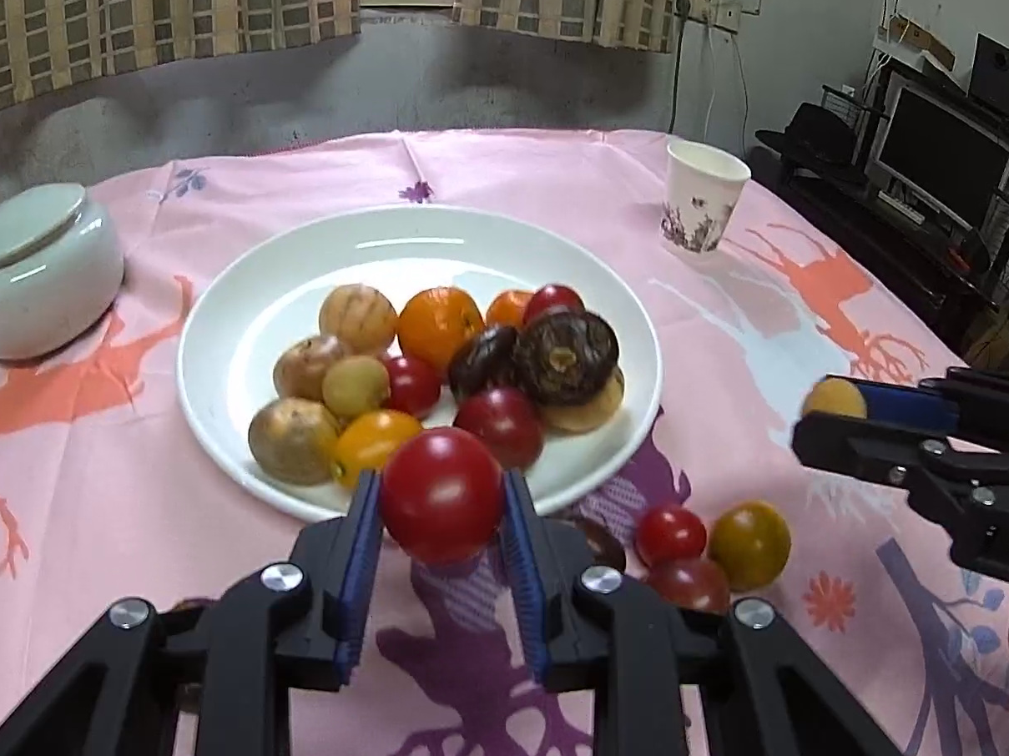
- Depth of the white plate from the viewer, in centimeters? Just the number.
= 35.2
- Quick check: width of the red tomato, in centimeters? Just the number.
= 2.7
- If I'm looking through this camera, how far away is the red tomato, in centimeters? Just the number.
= 10.6
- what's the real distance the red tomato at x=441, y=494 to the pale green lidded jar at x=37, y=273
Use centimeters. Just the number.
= 29.2
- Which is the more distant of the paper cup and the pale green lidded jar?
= paper cup
